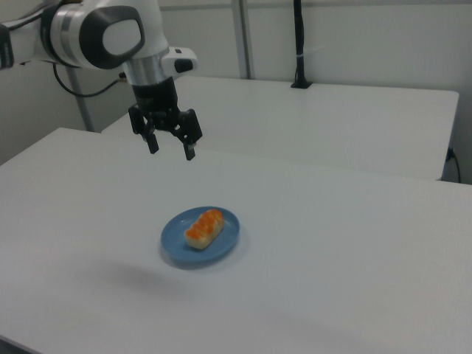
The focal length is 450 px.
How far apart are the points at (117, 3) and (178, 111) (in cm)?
22.2
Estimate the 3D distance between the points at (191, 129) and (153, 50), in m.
0.16
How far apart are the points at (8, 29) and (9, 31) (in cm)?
0.4
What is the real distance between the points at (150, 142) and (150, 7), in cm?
27.6
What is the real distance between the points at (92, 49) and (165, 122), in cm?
21.3
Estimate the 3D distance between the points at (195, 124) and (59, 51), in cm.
26.2
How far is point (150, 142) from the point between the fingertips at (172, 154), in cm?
5.2
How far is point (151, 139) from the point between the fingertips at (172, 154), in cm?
5.3
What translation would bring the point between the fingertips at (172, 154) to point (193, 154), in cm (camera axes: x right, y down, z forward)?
4.5, 0.2, -3.5
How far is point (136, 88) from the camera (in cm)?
80.3
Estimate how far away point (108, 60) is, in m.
0.68
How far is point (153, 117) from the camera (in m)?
0.85
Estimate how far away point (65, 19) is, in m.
0.67
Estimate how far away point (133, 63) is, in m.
0.75
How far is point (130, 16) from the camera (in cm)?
68.3
